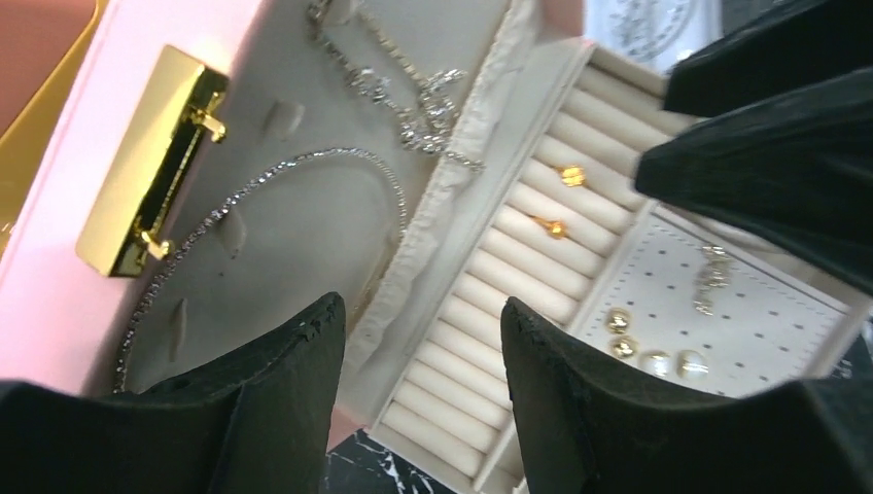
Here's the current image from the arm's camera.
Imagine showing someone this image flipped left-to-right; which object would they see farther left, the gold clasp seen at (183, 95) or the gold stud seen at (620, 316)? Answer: the gold stud
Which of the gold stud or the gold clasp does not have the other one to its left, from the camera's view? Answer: the gold clasp
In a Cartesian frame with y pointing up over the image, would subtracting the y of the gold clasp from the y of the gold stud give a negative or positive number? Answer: negative
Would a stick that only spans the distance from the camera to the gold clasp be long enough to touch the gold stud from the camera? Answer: no
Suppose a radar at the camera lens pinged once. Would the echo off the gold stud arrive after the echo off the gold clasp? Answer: yes
